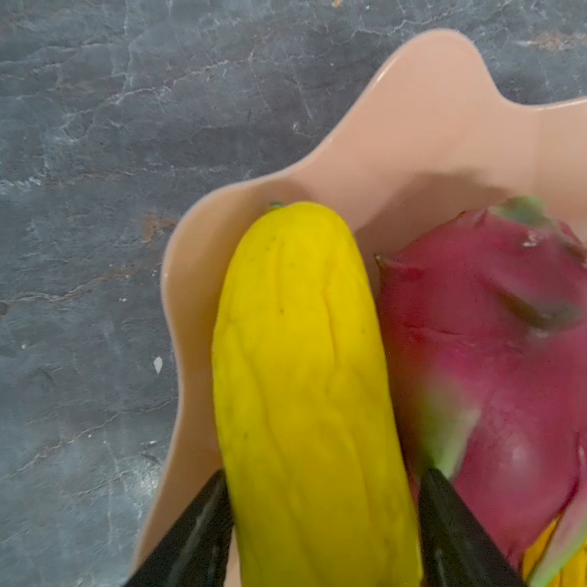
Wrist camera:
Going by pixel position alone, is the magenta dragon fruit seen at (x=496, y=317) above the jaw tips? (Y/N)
Y.

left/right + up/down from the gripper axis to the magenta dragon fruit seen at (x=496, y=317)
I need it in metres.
Shift 0.049 m to the right and 0.040 m up.

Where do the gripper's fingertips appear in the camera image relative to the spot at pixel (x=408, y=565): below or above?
In the camera image, the gripper's fingertips are above the spot at pixel (x=408, y=565).

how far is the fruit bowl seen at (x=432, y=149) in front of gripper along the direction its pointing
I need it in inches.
The fruit bowl seen at (x=432, y=149): 3.3 in.

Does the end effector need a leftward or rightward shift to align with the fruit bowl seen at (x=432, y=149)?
It's right for the fruit bowl seen at (x=432, y=149).

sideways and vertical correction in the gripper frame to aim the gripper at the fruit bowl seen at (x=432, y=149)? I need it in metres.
Aligning the claw with the fruit bowl seen at (x=432, y=149) in the gripper's frame takes 0.045 m to the right and 0.075 m up.

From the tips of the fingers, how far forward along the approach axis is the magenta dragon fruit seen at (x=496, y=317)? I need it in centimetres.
2.0 cm more.

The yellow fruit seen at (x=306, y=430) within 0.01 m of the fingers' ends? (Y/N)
N

